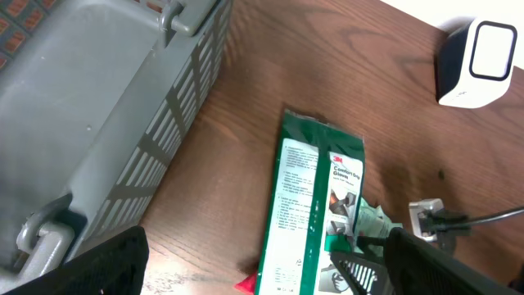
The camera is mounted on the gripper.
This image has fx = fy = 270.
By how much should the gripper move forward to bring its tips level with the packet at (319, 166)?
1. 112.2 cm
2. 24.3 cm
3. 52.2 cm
2
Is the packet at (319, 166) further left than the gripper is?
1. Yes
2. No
2
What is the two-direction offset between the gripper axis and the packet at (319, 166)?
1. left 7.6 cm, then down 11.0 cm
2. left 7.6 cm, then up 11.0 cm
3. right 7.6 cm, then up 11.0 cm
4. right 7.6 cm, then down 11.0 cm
4
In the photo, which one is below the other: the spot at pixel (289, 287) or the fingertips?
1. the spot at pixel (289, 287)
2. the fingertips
1
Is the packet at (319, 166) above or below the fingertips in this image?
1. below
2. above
2
